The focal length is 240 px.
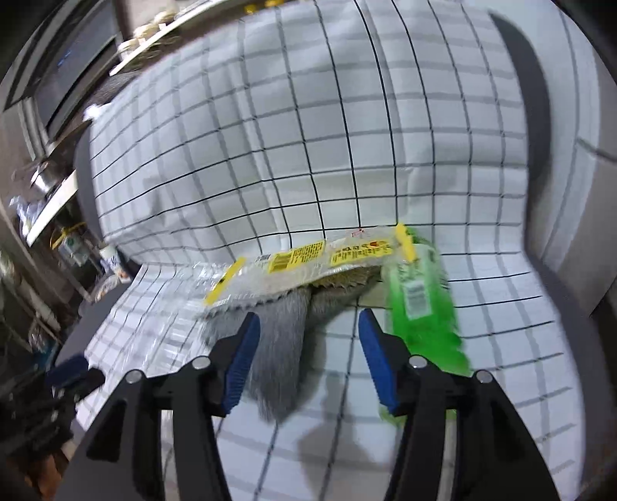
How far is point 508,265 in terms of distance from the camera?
0.22 metres

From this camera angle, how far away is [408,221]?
275mm

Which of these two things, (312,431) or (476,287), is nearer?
(312,431)

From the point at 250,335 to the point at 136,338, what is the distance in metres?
0.30

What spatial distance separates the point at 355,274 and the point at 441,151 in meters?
0.17

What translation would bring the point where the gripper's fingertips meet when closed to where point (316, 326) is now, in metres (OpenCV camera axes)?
(0.008, 0.030, 0.101)

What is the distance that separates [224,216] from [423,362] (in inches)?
11.44

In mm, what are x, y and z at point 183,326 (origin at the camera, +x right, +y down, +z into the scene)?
(-159, 86, 267)

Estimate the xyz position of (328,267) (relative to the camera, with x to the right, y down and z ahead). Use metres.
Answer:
(0.019, 0.007, 0.221)

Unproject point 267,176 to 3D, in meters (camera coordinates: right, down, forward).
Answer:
(-0.048, -0.100, 0.271)

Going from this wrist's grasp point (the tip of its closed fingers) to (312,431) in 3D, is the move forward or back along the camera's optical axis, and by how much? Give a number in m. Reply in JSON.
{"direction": "forward", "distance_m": 0.022}

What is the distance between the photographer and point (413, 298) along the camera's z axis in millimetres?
167

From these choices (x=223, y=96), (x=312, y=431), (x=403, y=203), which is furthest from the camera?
(x=403, y=203)

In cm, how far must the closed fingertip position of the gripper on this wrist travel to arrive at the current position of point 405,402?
7.5

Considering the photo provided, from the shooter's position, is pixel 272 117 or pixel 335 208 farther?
pixel 335 208

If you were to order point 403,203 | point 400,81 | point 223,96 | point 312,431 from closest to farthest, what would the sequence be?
point 312,431 → point 400,81 → point 223,96 → point 403,203

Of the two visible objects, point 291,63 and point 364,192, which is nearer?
point 291,63

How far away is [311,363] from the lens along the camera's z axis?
200 millimetres

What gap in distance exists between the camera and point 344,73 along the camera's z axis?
190mm

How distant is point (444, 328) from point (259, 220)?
0.26m

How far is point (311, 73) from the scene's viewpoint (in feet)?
0.64

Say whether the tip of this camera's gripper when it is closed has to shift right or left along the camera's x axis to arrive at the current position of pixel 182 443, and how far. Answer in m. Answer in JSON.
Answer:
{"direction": "left", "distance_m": 0.033}

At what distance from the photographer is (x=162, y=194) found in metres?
0.28

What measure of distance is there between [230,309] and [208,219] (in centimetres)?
14.9

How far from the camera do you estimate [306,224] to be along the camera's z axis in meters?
0.31

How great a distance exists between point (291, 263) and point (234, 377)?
0.19 meters

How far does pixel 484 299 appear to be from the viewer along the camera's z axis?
20.4 cm
